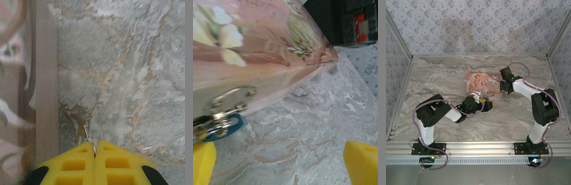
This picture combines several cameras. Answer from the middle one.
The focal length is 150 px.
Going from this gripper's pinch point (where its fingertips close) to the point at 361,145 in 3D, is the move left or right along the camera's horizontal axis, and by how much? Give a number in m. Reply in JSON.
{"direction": "right", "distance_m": 0.045}

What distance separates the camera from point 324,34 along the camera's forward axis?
152 mm

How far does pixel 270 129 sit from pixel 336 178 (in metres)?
0.109

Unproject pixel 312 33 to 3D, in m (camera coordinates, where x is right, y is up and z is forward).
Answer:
(0.023, 0.051, 0.131)

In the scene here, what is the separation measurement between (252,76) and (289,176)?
0.123 m

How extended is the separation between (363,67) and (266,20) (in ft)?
1.834

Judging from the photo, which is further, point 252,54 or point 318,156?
point 318,156

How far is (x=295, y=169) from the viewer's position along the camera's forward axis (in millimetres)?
154

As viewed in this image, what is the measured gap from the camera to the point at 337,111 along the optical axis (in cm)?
28.0

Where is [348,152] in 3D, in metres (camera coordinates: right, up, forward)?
(0.037, -0.035, 0.090)

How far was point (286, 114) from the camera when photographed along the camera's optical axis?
0.610 feet

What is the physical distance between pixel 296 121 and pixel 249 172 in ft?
0.284

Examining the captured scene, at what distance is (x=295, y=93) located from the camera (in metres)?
0.220

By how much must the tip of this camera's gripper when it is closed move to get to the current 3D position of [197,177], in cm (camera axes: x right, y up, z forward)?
(-4.0, -0.7, -2.0)

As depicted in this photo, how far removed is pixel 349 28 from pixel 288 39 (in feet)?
0.175

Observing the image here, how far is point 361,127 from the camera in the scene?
0.315 m

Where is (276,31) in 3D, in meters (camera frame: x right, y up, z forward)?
(-0.006, 0.036, 0.089)

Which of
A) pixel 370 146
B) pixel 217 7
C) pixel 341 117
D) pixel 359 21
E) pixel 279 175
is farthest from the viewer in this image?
pixel 341 117

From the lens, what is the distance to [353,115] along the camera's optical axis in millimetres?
316

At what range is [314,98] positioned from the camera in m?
0.251

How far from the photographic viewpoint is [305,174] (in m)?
0.159

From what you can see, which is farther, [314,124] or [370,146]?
[314,124]

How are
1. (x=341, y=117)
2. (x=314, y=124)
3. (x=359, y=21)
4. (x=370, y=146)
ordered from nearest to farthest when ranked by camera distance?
(x=370, y=146) → (x=359, y=21) → (x=314, y=124) → (x=341, y=117)

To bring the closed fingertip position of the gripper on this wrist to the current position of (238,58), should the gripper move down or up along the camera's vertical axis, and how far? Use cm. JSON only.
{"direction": "up", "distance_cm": 4.9}

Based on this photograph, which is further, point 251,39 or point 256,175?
point 256,175

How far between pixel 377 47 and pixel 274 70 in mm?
571

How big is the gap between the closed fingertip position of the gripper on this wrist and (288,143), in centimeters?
7.5
